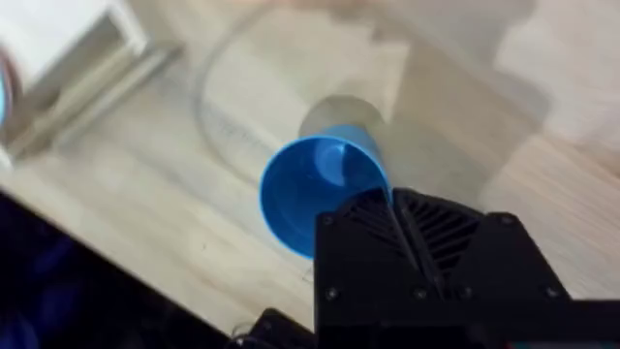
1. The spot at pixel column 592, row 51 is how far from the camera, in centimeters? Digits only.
24
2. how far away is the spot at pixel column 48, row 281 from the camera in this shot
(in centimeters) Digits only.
104
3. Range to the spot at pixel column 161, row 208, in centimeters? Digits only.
36
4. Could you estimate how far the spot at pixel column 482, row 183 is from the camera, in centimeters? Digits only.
29
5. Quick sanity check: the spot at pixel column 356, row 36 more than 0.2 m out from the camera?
Yes
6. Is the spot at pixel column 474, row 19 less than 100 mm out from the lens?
No
